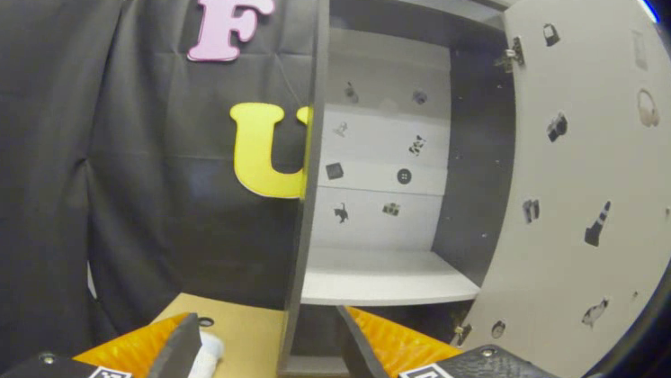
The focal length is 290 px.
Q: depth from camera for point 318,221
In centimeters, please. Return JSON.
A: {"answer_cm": 74.0}
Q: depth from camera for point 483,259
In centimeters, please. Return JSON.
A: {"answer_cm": 52.9}
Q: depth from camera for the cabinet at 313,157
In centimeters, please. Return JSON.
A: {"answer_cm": 40.0}
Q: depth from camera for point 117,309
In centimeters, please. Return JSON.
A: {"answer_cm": 82.0}
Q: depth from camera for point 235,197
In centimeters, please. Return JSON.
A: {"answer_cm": 86.3}
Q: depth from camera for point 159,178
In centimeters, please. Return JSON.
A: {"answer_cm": 82.3}
